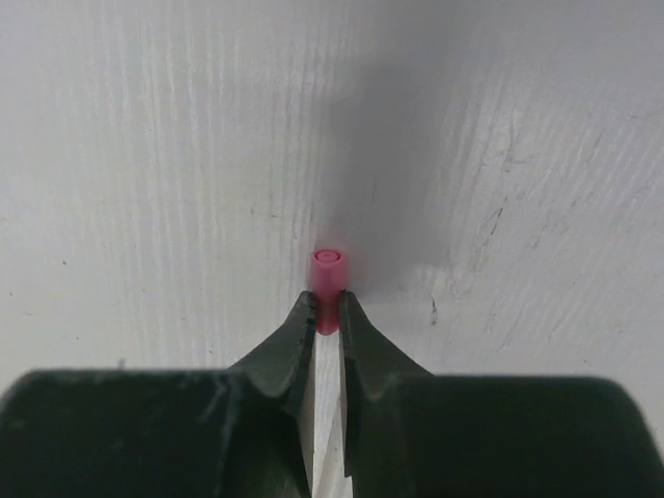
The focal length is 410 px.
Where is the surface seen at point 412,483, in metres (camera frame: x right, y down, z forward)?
(0.006, 0.019, 0.032)

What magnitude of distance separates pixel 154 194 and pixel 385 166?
81mm

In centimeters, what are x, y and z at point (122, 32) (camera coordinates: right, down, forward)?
(-6.2, -6.4, 11.7)

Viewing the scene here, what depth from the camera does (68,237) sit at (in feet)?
0.51

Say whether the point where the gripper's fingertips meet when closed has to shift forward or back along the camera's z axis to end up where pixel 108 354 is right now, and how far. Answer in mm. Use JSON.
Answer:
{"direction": "forward", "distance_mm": 38}

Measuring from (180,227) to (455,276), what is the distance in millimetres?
100

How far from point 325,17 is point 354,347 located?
3.40 inches

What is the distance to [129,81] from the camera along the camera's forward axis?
4.85 inches

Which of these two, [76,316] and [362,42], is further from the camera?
[76,316]

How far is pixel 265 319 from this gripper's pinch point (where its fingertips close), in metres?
0.03

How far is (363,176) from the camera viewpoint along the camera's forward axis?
128 mm

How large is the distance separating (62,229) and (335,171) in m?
0.11

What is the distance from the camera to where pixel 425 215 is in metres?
0.13

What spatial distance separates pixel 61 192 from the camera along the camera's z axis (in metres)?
0.15

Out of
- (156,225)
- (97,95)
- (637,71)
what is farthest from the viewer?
(156,225)

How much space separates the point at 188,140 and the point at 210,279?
2.12 inches

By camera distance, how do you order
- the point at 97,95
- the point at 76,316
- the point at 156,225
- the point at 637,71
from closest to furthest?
1. the point at 637,71
2. the point at 97,95
3. the point at 156,225
4. the point at 76,316

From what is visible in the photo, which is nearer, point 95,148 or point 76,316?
point 95,148

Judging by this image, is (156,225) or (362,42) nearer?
(362,42)

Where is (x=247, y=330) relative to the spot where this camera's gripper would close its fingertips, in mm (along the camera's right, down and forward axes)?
(-34, 15, 18)

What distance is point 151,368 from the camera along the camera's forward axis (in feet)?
0.62

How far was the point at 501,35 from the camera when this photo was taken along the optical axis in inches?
4.08

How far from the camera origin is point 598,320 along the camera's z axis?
141 mm

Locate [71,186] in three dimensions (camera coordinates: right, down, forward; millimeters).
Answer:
(-95, -24, 145)

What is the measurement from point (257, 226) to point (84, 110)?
67 mm

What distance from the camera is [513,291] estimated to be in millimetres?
140

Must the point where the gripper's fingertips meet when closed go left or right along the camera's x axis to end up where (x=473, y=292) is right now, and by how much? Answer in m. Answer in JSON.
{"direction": "right", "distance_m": 0.051}
